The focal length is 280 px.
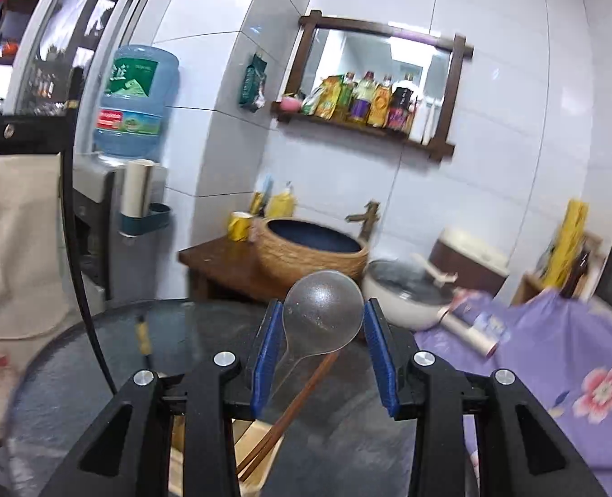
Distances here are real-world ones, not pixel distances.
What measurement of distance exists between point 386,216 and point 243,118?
27.35 inches

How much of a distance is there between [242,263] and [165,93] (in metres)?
0.667

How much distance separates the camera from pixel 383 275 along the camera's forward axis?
2.550 ft

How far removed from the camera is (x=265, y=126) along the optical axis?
1.136 m

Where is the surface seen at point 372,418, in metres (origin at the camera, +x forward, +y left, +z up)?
(0.423, -0.114, -0.308)

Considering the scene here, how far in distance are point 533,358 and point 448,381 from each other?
0.824 m

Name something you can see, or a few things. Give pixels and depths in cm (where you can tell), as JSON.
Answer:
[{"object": "cream holder", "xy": [246, 439], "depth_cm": 22.1}, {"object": "dark round glass table", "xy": [96, 372]}, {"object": "translucent grey ladle", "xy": [322, 317], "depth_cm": 12.6}]

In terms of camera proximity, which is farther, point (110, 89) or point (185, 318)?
point (110, 89)

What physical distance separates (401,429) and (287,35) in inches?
55.33

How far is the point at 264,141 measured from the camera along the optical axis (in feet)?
3.864

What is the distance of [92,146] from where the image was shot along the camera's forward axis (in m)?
0.838

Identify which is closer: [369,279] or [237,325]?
[237,325]

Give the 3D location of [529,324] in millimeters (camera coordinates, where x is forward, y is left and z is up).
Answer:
(672, -731, -266)

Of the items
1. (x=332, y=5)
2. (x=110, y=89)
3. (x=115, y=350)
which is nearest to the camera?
(x=115, y=350)

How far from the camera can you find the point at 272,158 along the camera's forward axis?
1.199 m

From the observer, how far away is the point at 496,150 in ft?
2.892

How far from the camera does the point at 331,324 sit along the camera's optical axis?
126 millimetres

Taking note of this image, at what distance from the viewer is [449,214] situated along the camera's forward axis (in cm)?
101.0
